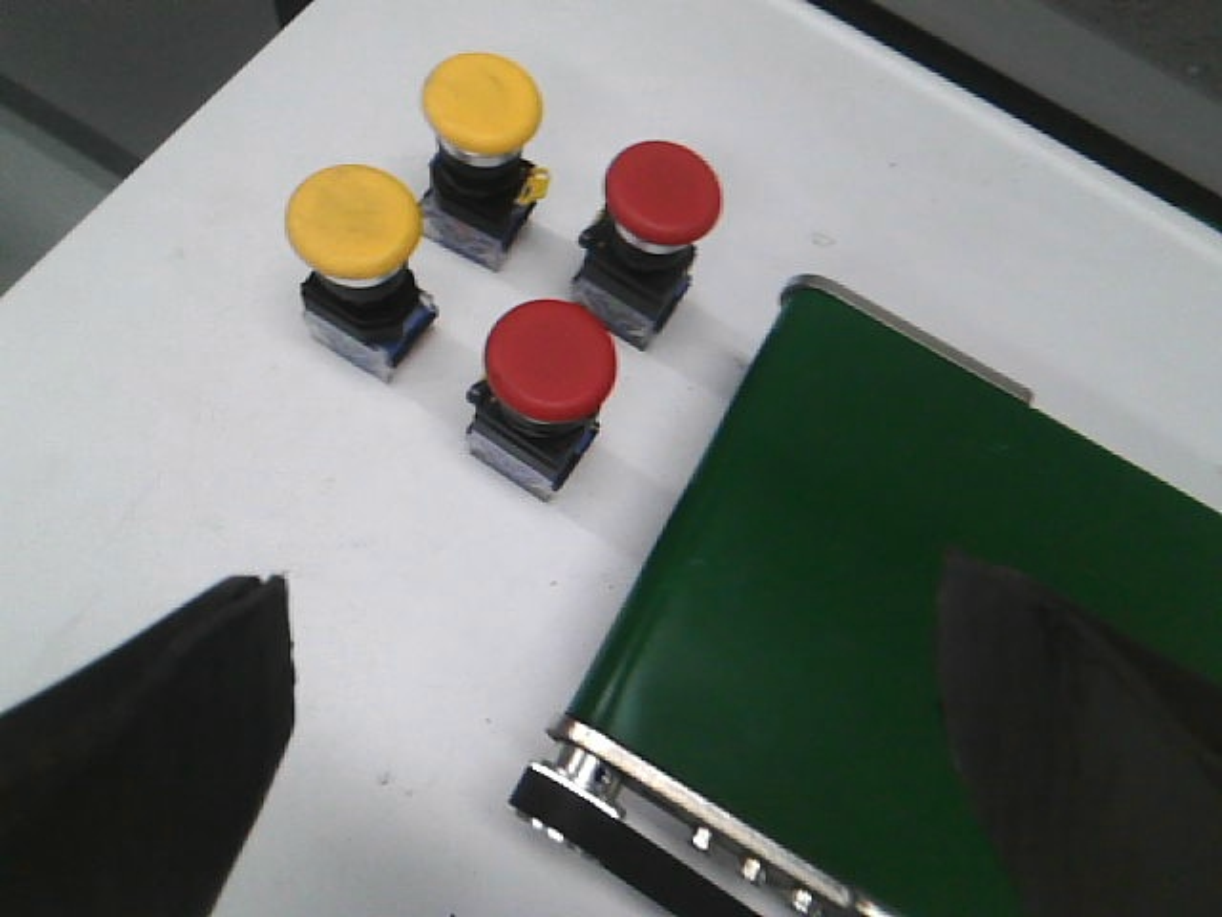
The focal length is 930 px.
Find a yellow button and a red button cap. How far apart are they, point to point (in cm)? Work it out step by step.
Yellow button: at (350, 218), depth ~ 26.8 cm
Red button cap: at (548, 354), depth ~ 26.2 cm
Offset in the image plane ~ 6.9 cm
Depth offset = 26.8 - 26.2 = 0.6 cm
Straight-line distance = sqrt(offset in the image plane**2 + depth offset**2) = sqrt(6.9**2 + 0.6**2) = 6.9 cm
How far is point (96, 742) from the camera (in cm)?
6.7
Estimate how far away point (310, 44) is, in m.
0.381
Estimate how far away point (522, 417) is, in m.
0.262
